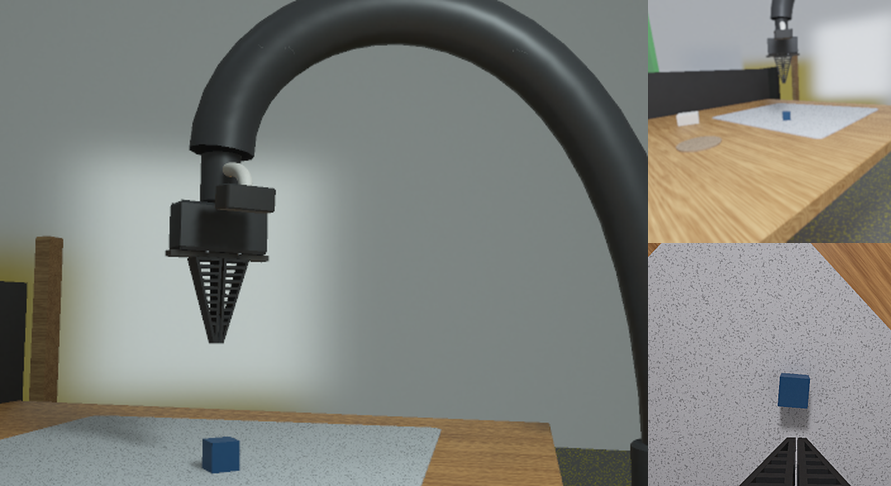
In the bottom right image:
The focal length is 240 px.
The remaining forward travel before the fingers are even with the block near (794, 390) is 9.1 cm.
